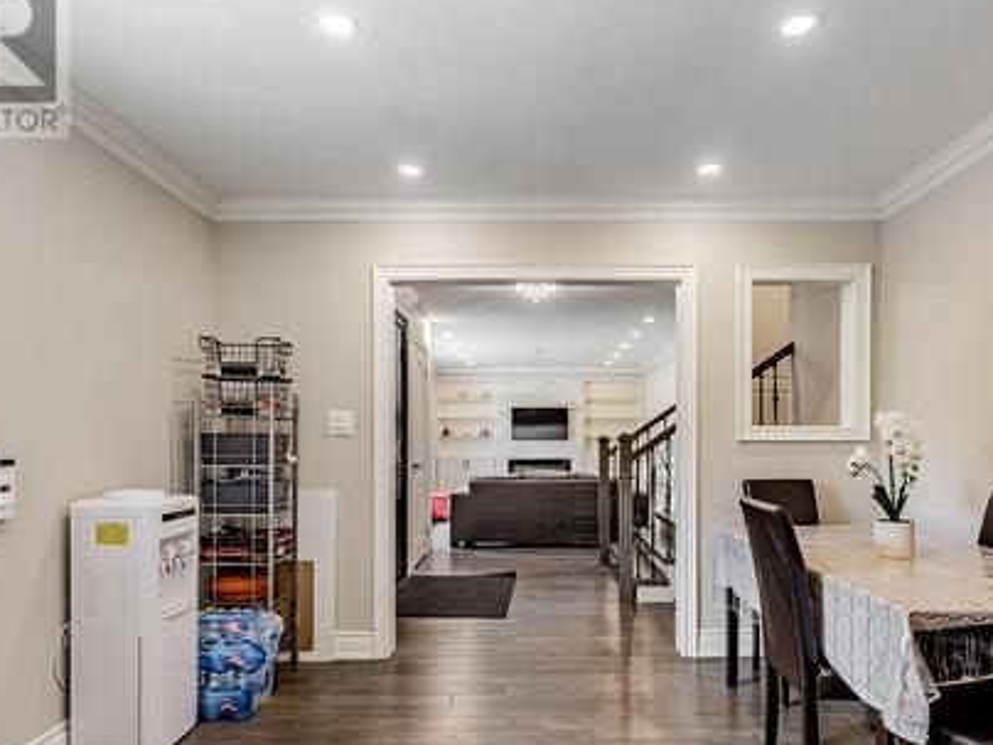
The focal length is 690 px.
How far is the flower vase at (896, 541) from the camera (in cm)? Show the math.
Endpoints: (873, 539), (915, 540)
Real span ≈ 15.8 cm
Span in the image = √((915 - 873)² + (540 - 539)²) = 42 px
Depth = focal length · real span / span in the image = 690 · 15.8 / 42 = 259.6 cm
